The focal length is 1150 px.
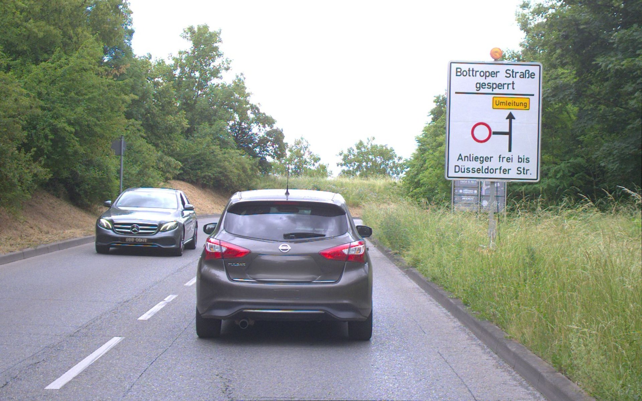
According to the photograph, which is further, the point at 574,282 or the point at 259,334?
the point at 259,334

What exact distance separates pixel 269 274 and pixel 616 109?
21745 millimetres

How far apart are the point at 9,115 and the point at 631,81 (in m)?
14.9

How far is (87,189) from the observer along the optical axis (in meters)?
39.1

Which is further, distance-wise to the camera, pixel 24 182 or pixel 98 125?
pixel 98 125

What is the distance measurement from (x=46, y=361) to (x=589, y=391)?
4.73 meters

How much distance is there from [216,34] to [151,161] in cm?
2966

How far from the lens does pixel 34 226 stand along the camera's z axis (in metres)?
29.5

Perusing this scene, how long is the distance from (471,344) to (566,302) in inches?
81.0

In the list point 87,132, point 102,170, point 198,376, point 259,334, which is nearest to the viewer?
point 198,376

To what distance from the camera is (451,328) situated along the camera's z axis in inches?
508

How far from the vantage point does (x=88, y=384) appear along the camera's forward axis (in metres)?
8.87

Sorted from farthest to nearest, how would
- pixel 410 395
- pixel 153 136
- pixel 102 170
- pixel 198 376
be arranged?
1. pixel 153 136
2. pixel 102 170
3. pixel 198 376
4. pixel 410 395

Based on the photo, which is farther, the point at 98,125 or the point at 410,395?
the point at 98,125

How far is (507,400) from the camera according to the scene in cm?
849

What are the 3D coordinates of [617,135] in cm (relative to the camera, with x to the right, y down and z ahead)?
(783, -160, 3008)

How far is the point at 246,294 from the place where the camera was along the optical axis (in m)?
10.7

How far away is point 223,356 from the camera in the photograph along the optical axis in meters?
10.5

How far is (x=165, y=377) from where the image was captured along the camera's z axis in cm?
929

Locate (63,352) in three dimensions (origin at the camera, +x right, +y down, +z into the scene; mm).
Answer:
(-2335, 1420, 10486)

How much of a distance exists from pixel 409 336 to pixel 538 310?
6.85 ft

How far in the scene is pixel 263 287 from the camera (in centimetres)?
1077

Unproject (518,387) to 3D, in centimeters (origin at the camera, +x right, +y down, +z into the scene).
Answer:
(158, 151, 910)
